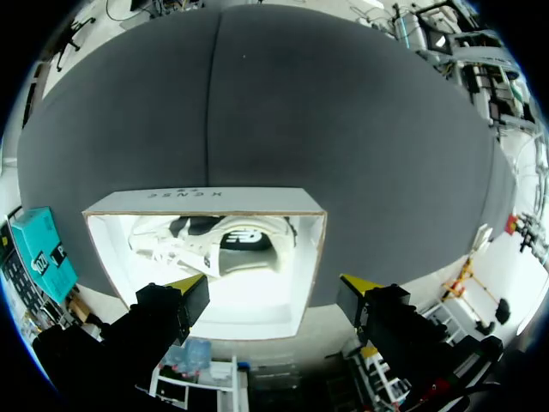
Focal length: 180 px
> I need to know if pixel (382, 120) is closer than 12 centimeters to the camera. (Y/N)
N
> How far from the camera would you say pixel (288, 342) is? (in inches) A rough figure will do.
73 inches
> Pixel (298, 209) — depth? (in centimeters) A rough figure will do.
21 centimeters
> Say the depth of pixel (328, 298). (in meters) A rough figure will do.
0.42 meters
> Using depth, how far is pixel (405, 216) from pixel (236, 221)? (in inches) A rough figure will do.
15 inches
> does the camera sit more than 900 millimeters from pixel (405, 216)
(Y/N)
N
